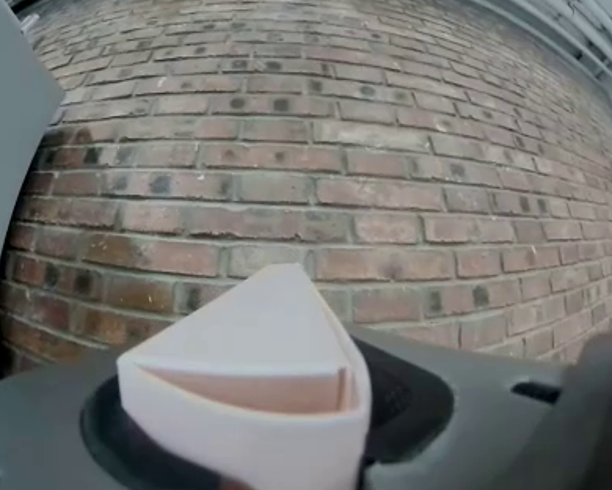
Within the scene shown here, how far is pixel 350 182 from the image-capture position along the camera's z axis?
1.248 ft

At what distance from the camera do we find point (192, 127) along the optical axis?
1.162 ft

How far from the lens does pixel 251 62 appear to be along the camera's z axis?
0.407 m

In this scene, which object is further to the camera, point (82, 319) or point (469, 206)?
point (469, 206)

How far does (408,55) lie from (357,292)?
0.609 metres

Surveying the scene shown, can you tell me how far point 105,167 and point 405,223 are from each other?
1.733 feet

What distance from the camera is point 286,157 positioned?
0.371 meters

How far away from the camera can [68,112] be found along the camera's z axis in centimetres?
31.1

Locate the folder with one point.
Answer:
[259,402]

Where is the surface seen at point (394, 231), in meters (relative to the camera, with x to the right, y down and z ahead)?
(0.141, -0.019, 0.376)

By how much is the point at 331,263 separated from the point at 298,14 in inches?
26.13

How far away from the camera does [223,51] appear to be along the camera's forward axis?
405 millimetres

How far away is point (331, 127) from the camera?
399 mm

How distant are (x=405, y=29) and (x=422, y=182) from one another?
0.553m

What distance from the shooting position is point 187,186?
33.3 centimetres

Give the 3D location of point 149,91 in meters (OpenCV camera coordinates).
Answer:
(-0.313, -0.312, 0.354)

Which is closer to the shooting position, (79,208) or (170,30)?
(79,208)

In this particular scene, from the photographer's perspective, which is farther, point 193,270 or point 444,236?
point 444,236
